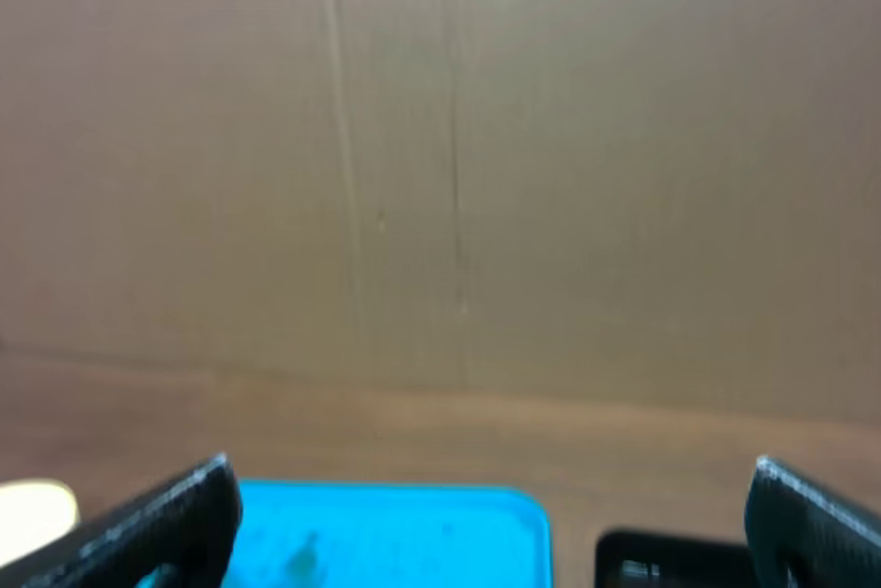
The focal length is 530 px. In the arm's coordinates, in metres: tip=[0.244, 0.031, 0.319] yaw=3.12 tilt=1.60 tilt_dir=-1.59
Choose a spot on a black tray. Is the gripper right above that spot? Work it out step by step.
Black tray: at (674, 561)
Where the gripper would land: below the picture
Offset right in the picture ≈ 0.139 m
Offset up in the picture ≈ 0.242 m
Picture right, in the arm's axes = (cos(yaw), sin(yaw)) = (cos(3.12), sin(3.12)) = (-1.000, 0.022)
Picture up, in the arm's axes = (-sin(yaw), cos(yaw)) = (-0.022, -1.000)
Move = offset right · picture right + offset up · picture up = 0.139 · (-1.000, 0.022) + 0.242 · (-0.022, -1.000) = (-0.144, -0.239) m
New position = tip + move = (0.244, 0.031) + (-0.144, -0.239) = (0.100, -0.208) m
Length of the move = √((-0.144)² + (-0.239)²) = 0.279 m
Lined up (within 0.02 m)? 0.279 ≥ 0.02, so no
